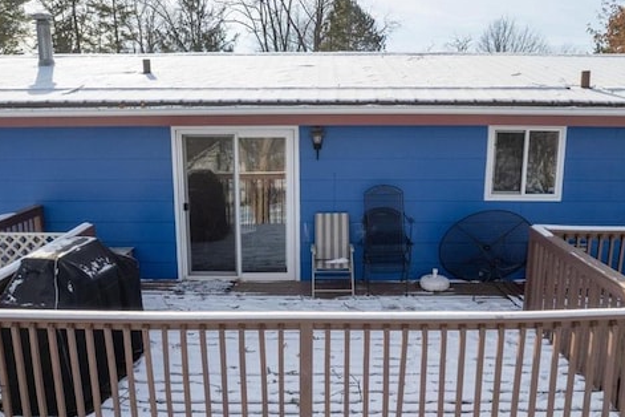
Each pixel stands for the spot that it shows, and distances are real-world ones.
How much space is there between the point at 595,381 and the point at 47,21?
786 cm

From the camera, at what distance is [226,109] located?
5011mm

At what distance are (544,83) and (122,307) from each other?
5164 millimetres

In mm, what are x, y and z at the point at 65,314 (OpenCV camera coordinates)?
(-1428, 610, 2880)

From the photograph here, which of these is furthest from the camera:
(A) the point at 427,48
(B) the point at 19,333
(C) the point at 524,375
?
(A) the point at 427,48

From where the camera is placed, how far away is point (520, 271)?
5778 millimetres

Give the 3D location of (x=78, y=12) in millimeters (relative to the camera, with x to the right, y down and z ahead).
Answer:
(-9855, -8260, 21071)

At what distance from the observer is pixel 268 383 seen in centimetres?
359

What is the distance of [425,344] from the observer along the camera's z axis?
293 centimetres

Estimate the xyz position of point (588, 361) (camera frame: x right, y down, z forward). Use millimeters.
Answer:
(1664, 924, 3022)

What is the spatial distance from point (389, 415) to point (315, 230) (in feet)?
8.67

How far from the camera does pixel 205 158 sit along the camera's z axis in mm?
5612

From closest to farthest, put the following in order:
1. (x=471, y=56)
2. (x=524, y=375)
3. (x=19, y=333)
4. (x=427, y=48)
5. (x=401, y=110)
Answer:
(x=19, y=333)
(x=524, y=375)
(x=401, y=110)
(x=471, y=56)
(x=427, y=48)

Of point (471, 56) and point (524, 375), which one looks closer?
point (524, 375)

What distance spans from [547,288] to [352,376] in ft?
6.14

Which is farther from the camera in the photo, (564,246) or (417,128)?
(417,128)

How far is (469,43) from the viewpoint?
2695 cm

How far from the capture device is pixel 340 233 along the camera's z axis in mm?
5587

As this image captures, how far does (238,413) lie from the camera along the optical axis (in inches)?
130

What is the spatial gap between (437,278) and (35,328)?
397cm

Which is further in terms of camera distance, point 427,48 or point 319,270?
point 427,48

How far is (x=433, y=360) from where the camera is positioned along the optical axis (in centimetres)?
390

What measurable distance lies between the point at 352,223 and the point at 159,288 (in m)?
2.25
